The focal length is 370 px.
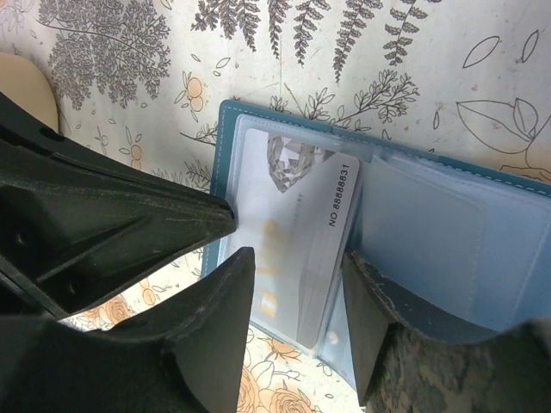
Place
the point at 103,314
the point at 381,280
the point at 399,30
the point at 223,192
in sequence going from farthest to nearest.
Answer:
the point at 103,314 → the point at 223,192 → the point at 399,30 → the point at 381,280

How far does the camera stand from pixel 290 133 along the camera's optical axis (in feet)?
0.501

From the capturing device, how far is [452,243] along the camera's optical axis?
0.121 meters

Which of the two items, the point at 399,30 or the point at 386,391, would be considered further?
the point at 399,30

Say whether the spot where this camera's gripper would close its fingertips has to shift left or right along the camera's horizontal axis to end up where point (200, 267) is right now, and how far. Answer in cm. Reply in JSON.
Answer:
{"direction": "left", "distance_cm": 5.1}

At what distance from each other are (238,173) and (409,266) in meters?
0.084

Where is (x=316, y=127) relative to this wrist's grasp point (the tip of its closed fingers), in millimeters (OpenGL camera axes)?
(8, 52, -2)

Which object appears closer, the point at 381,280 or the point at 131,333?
the point at 131,333

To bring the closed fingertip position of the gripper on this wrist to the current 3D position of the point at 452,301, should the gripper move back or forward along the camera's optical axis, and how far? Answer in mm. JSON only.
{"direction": "back", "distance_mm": 26}

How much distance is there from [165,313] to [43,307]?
103 mm

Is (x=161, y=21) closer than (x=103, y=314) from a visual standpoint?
Yes

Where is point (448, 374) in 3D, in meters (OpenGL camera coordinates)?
(0.023, -0.022, -0.047)

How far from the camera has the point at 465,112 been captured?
0.119 metres

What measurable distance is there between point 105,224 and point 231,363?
0.086m

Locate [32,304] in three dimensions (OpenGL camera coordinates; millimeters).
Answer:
(-97, -39, -154)

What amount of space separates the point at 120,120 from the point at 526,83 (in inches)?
8.08

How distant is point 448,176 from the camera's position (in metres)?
0.120

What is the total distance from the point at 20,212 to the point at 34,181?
0.022 metres

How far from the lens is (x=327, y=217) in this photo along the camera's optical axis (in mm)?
146

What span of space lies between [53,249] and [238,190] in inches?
3.10

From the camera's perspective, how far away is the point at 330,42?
0.143m

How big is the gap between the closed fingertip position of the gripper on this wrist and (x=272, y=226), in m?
0.021

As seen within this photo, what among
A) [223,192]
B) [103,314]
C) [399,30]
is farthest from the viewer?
[103,314]

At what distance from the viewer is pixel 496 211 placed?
0.112 meters

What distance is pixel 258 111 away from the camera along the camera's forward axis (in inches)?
6.53

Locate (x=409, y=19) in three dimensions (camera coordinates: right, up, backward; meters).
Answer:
(0.046, 0.064, -0.124)

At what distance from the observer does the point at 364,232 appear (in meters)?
0.140
